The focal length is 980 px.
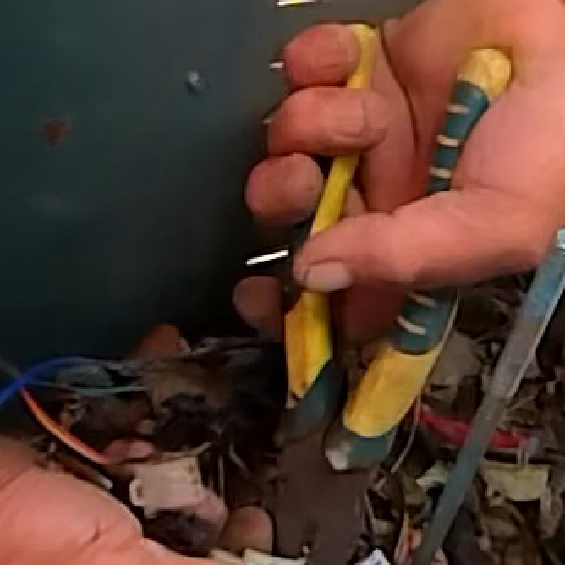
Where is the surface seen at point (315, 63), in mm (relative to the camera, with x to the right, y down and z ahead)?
(10, -66, 298)

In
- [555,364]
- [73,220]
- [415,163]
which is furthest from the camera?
[555,364]

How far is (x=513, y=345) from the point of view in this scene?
27.1 centimetres

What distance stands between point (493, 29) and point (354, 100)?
1.82 inches

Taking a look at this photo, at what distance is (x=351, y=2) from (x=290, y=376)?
13.8cm

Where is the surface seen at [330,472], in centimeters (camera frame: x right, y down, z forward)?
(1.6, 6.2, 32.3)

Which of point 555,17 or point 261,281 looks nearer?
point 555,17

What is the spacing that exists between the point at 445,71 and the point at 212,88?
9.3 cm

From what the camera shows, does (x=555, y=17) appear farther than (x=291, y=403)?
No

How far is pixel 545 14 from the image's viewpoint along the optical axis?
28.7 cm

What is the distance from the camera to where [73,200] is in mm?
364

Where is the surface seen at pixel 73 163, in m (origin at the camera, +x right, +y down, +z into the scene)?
(-0.076, -0.044, 0.353)

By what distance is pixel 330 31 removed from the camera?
0.29 metres

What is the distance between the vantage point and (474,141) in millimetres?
279

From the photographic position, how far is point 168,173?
1.233ft

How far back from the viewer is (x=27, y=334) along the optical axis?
1.296ft

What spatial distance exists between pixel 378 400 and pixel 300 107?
0.312ft

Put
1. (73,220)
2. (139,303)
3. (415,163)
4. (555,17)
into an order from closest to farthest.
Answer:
(555,17) → (415,163) → (73,220) → (139,303)

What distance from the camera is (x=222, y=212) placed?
1.325ft

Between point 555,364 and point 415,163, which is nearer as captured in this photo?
point 415,163

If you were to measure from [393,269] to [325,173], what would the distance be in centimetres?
4.4

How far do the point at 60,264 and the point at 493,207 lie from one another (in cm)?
18.1

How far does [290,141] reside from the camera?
304 mm
